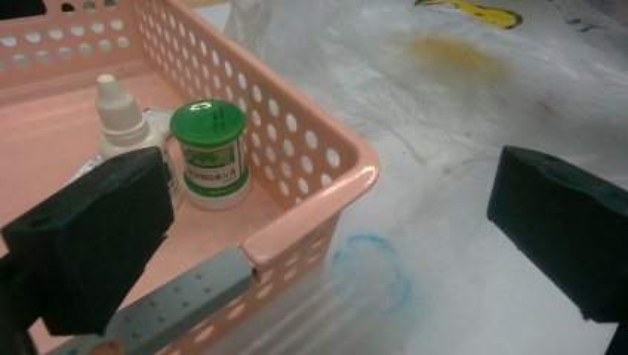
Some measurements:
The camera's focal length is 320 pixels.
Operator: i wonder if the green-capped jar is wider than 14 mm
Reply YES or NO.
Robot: YES
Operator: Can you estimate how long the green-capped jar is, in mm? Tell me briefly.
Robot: Around 64 mm long.
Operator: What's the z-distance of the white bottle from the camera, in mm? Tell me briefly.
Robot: About 151 mm.
